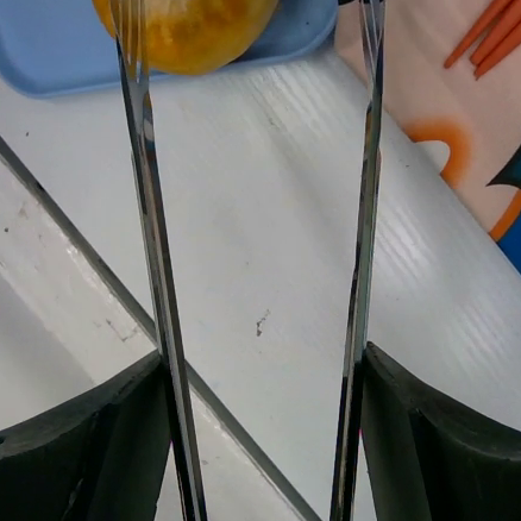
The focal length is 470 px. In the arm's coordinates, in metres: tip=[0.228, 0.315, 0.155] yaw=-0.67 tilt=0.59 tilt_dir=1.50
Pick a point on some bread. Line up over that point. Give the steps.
Bread: pixel (187, 25)
Where the gripper would land: (353, 241)
Offset right in the image ~ -0.066 m
Offset up in the image ~ 0.102 m
Image right, in the arm's axes = (cos(yaw), sin(yaw)) = (cos(-0.67), sin(-0.67)) = (0.784, -0.621)
Image up, in the arm's axes = (-sin(yaw), cos(yaw)) = (0.621, 0.784)
Move = offset right * image right + offset up * image up = -0.066 * (0.784, -0.621) + 0.102 * (0.621, 0.784) = (0.012, 0.121) m
Goal = tip + move = (0.228, 0.315) + (0.012, 0.121) = (0.240, 0.436) m
Length of the move = sqrt(0.012**2 + 0.121**2) = 0.122 m
Lined up already (within 0.02 m)? 0.122 >= 0.02, so no
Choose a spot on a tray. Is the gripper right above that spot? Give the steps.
Tray: pixel (44, 46)
Where the gripper would land: (353, 241)
Offset right in the image ~ -0.183 m
Offset up in the image ~ 0.102 m
Image right, in the arm's axes = (cos(yaw), sin(yaw)) = (cos(-0.67), sin(-0.67)) = (0.784, -0.621)
Image up, in the arm's axes = (-sin(yaw), cos(yaw)) = (0.621, 0.784)
Move = offset right * image right + offset up * image up = -0.183 * (0.784, -0.621) + 0.102 * (0.621, 0.784) = (-0.080, 0.194) m
Goal = tip + move = (0.228, 0.315) + (-0.080, 0.194) = (0.148, 0.509) m
Length of the move = sqrt((-0.080)**2 + 0.194**2) = 0.210 m
Lined up (within 0.02 m)? 0.210 >= 0.02, so no
